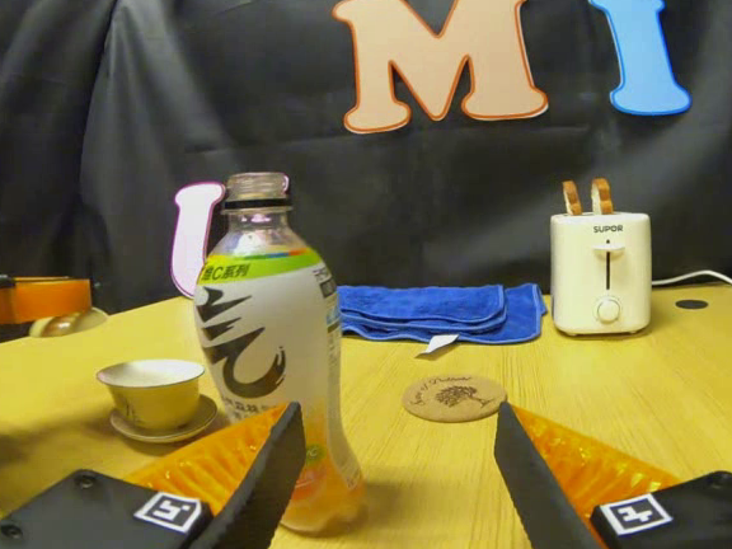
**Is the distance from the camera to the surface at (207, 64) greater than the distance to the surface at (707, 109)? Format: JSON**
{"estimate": true}

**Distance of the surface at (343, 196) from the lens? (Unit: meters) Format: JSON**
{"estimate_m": 0.783}

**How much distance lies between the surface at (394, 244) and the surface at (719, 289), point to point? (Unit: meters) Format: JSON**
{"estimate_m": 0.657}

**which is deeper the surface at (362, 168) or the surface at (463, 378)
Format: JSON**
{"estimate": "surface at (362, 168)"}

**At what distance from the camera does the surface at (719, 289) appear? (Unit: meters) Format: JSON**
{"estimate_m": 0.553}

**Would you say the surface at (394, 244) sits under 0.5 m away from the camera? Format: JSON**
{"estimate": false}

